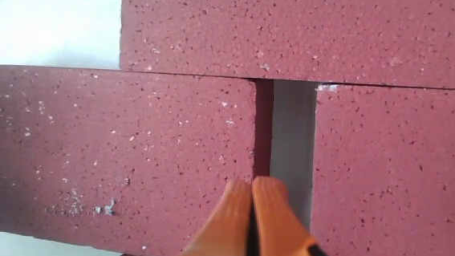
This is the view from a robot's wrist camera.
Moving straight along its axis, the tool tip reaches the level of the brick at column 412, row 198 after 0.080 m.
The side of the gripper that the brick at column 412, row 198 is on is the right.
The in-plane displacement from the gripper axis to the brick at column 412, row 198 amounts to 0.086 m to the right and 0.051 m down.
